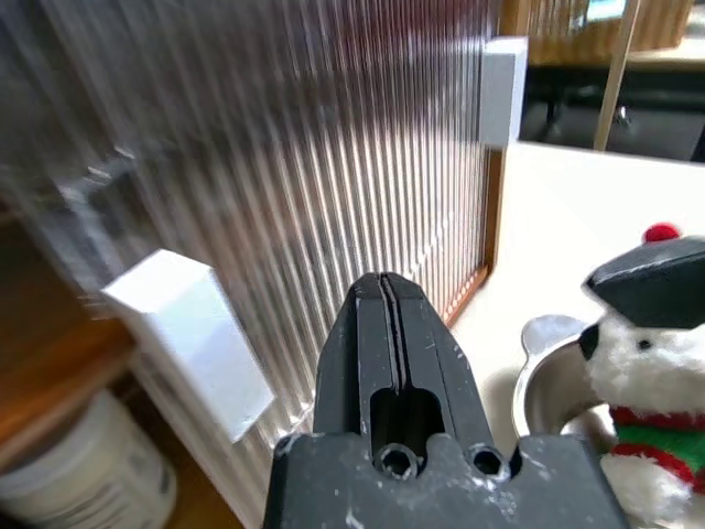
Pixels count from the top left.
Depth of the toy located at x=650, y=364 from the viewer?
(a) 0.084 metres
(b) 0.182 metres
b
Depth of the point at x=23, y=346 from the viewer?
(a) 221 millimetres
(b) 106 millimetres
b
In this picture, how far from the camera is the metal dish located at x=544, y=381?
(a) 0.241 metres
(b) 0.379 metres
a
